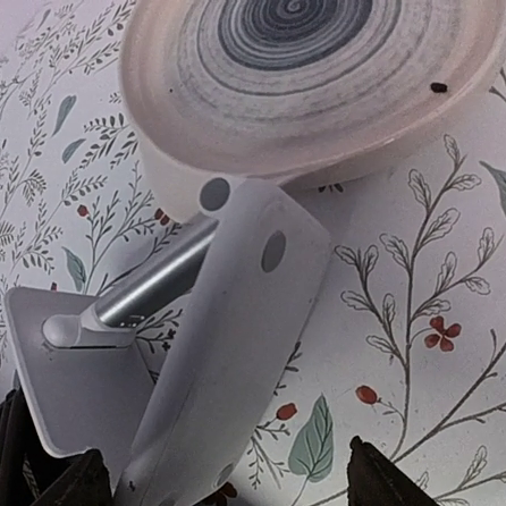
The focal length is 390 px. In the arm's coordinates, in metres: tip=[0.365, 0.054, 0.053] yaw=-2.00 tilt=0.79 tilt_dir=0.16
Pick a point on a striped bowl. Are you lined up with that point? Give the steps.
Striped bowl: at (313, 68)
Where the gripper would land if lowered straight down: (290, 431)
Gap right in the image ≈ 0.023 m
Gap up in the image ≈ 0.138 m
Image right, in the arm's axes = (cos(yaw), sin(yaw)) = (cos(-2.00), sin(-2.00)) = (-0.416, -0.909)
Image up, in the arm's axes = (-sin(yaw), cos(yaw)) = (0.909, -0.416)
Move = gap right × image right + gap up × image up = 0.023 × (-0.416, -0.909) + 0.138 × (0.909, -0.416) = (0.116, -0.078) m
Target = tip + move = (0.365, 0.054) + (0.116, -0.078) = (0.481, -0.024) m
Length of the move = √(0.116² + (-0.078)²) = 0.140 m
Lined up (within 0.02 m)? 0.140 ≥ 0.02, so no
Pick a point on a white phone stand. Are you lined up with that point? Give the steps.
White phone stand: at (222, 342)
Where the gripper would land if lowered straight down: (290, 431)
Gap right in the image ≈ 0.004 m
Gap up in the image ≈ 0.034 m
Image right, in the arm's axes = (cos(yaw), sin(yaw)) = (cos(-2.00), sin(-2.00)) = (-0.416, -0.909)
Image up, in the arm's axes = (-sin(yaw), cos(yaw)) = (0.909, -0.416)
Move = gap right × image right + gap up × image up = 0.004 × (-0.416, -0.909) + 0.034 × (0.909, -0.416) = (0.029, -0.018) m
Target = tip + move = (0.365, 0.054) + (0.029, -0.018) = (0.394, 0.036) m
Length of the move = √(0.029² + (-0.018)²) = 0.034 m
Lined up (within 0.02 m)? 0.034 ≥ 0.02, so no
